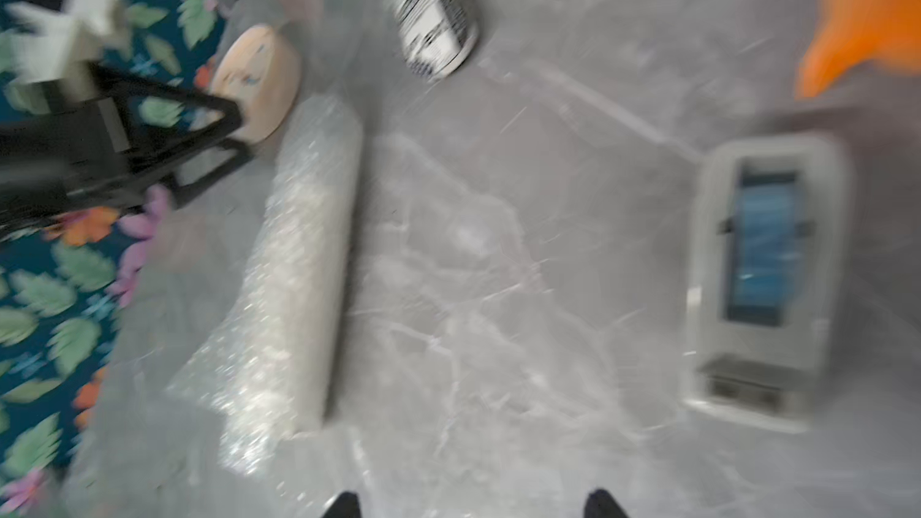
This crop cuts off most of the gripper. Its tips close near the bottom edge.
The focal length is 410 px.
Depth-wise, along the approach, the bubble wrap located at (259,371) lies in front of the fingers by 17.3 centimetres.
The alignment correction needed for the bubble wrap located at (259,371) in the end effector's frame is 14.4 centimetres left and 9.9 centimetres down.
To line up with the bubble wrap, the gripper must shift left.
